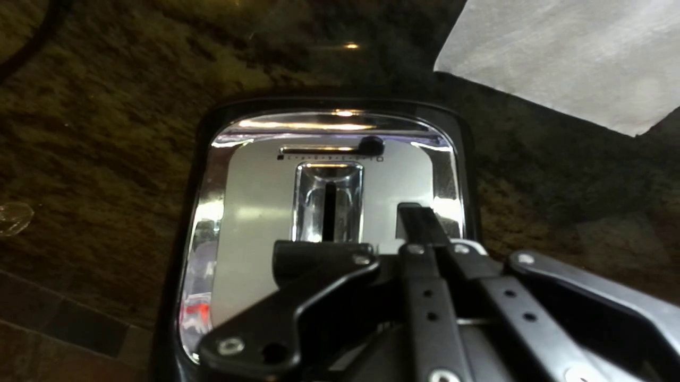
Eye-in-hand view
Prompt: Report the depth difference of the point at (573, 158) with respect to the point at (528, 51). Measure in mm.
Response: 66 mm

Prompt: Report the depth difference of the point at (192, 126) with respect to the toaster at (265, 209). Measure in mm.
Response: 84 mm

Prompt: Report the depth difference of the point at (32, 248) with respect to the point at (192, 133). Measure in mm.
Response: 121 mm

Prompt: Would the point at (147, 87) be more than 600 mm from the camera in this shot?
Response: no

Prompt: Camera-to-point at (358, 210) range? Measure in mm.
Response: 185 mm

Prompt: Now find how far the toaster at (265, 209) is from the point at (192, 126). Measure in mm.
Response: 120 mm

